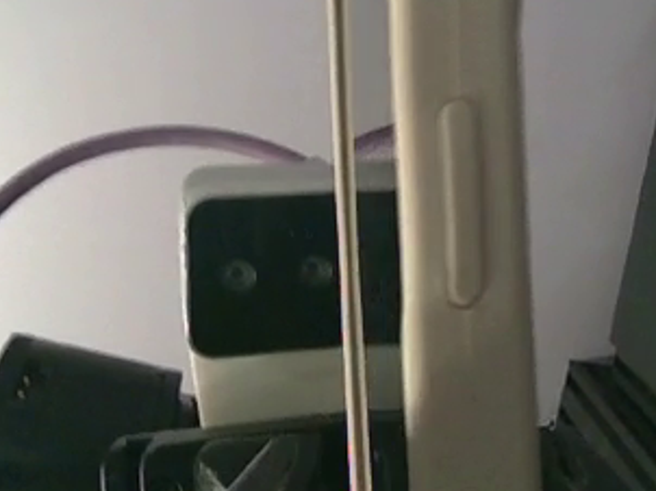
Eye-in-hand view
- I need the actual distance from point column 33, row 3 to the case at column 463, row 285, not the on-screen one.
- It's about 0.639 metres.
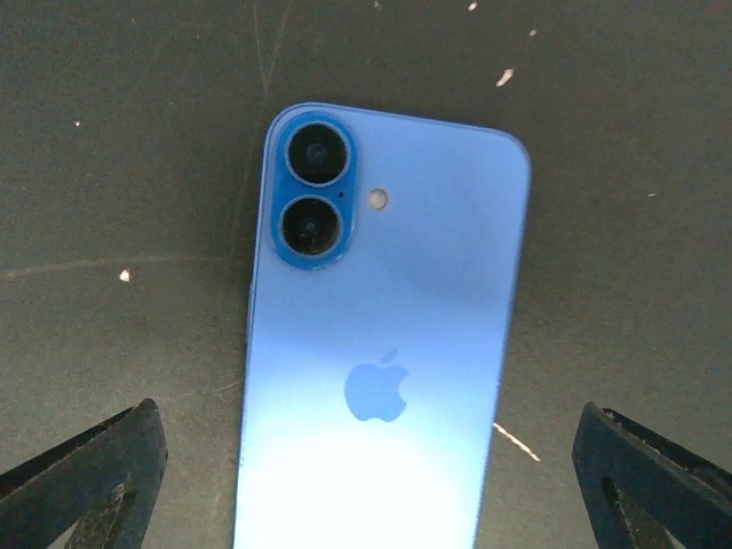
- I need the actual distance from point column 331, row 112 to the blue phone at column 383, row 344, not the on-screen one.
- It's about 0.062 metres.
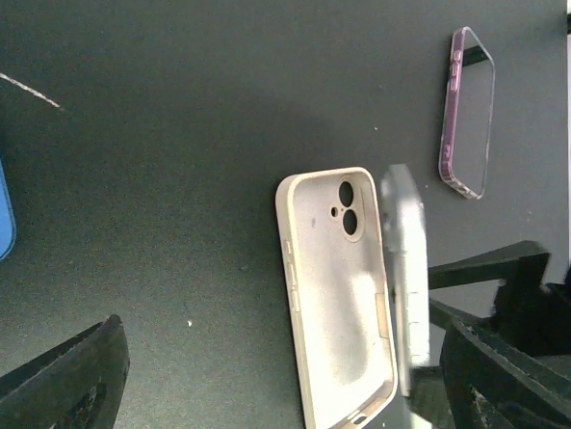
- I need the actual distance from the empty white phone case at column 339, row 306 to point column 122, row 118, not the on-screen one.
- It's about 0.156 metres.
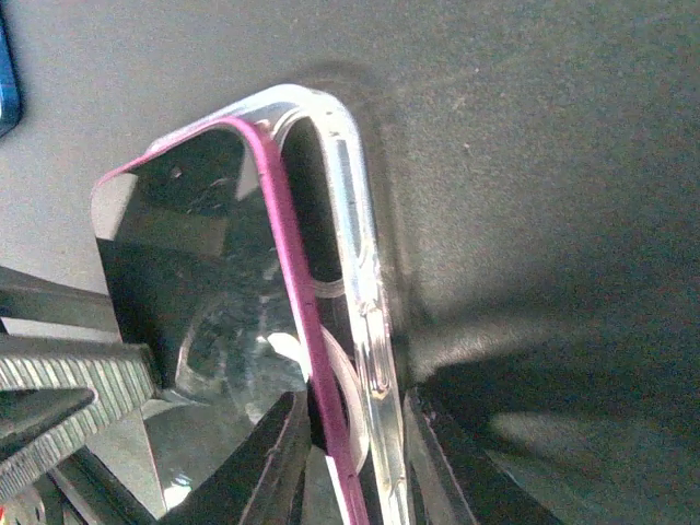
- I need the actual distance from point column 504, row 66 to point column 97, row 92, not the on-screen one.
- It's about 0.145 metres.
